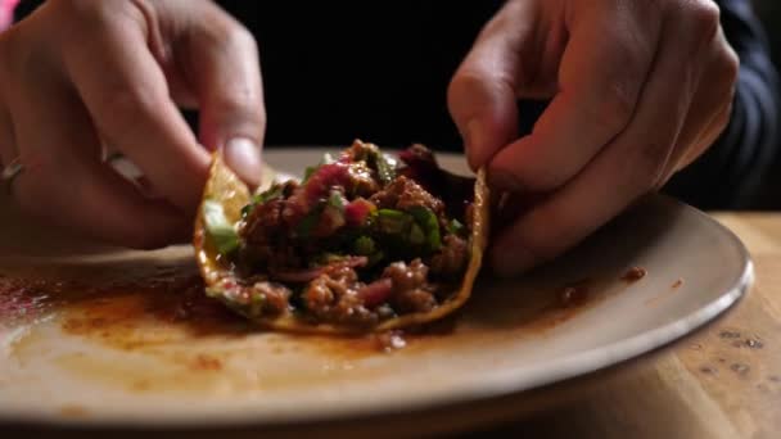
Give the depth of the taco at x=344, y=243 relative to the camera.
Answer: approx. 40.2 cm
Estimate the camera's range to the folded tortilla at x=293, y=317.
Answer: approx. 37.5 cm
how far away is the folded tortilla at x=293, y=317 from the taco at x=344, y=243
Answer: approx. 3.8 cm
